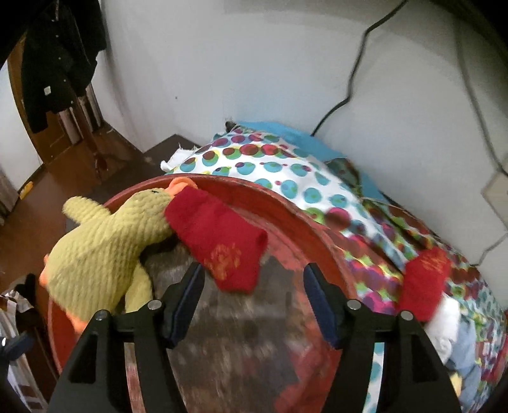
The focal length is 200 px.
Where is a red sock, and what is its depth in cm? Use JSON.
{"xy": [219, 238], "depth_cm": 15.7}
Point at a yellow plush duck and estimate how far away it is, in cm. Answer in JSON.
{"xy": [94, 267], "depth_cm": 12.4}
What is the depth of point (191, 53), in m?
0.328
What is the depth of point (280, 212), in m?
0.206
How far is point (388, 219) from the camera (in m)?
0.233
